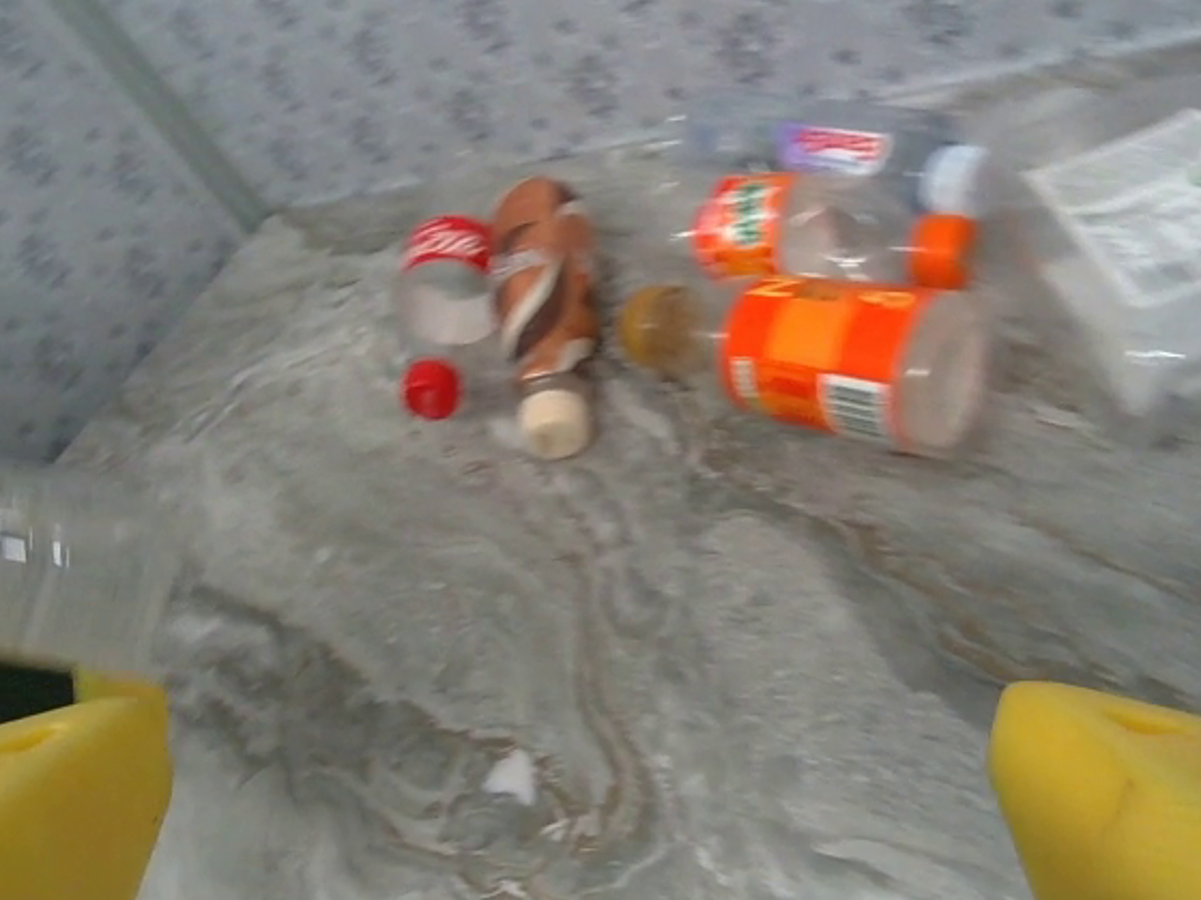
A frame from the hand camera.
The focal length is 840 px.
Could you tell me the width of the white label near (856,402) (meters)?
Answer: 0.023 meters
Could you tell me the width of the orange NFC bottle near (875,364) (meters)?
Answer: 0.054 meters
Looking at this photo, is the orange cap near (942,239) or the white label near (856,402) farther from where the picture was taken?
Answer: the orange cap
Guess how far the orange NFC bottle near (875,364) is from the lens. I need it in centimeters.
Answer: 27.8 centimeters
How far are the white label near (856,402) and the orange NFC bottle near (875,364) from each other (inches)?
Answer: 0.6 inches
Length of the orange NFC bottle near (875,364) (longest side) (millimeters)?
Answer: 152 millimeters
